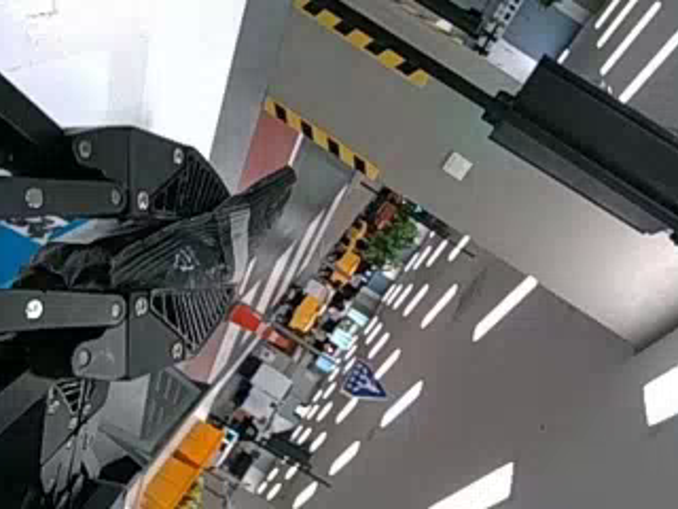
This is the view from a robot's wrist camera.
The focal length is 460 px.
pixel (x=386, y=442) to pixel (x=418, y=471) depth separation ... 153 centimeters.
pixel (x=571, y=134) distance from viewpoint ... 148 centimeters.
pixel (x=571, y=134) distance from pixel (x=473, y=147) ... 92 centimeters.
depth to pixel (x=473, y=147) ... 238 centimeters.
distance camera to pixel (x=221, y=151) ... 270 centimeters.
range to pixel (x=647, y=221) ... 155 centimeters.
